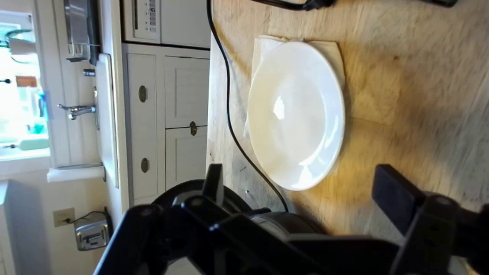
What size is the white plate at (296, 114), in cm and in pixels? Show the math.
Actual size ≈ 17.2 cm
Opposite edges: (289, 189), (303, 42)
Size in the image = √((303 - 289)² + (189 - 42)²) = 148 px
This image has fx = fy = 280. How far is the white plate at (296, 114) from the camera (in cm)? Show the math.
Depth = focal length × actual size / size in the image = 280 × 17.2 / 148 = 32.5 cm
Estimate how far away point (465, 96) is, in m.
0.203
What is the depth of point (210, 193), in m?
0.126
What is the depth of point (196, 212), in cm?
10.9
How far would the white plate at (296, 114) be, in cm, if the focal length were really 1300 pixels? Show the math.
Depth = focal length × actual size / size in the image = 1300 × 17.2 / 148 = 151.1 cm
